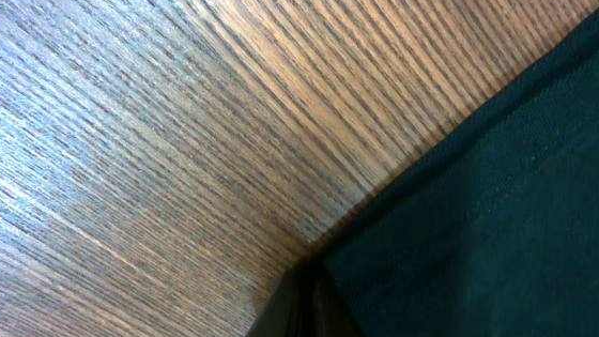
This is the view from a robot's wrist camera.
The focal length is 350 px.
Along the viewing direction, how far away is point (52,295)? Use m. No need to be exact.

0.09

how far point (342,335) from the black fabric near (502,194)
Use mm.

65

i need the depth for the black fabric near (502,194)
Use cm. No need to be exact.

10

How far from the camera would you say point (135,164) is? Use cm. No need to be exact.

9

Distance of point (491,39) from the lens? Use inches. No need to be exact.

4

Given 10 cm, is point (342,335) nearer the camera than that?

yep

